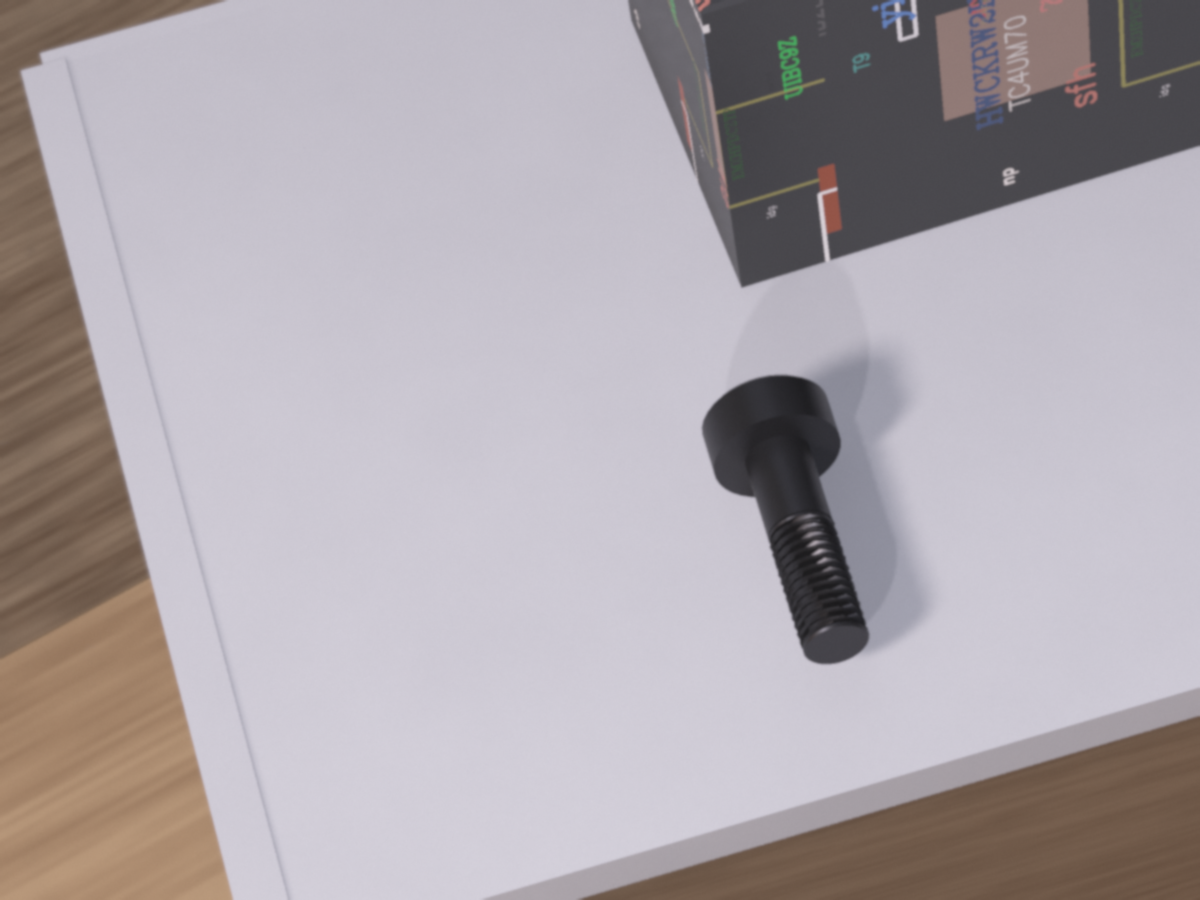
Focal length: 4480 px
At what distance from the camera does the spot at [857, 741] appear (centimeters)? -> around 75.3 cm
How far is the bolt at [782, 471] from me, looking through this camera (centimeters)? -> around 76.6 cm
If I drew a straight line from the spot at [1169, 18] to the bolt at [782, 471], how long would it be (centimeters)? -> around 10.7 cm
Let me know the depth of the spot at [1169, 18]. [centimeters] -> around 78.7 cm
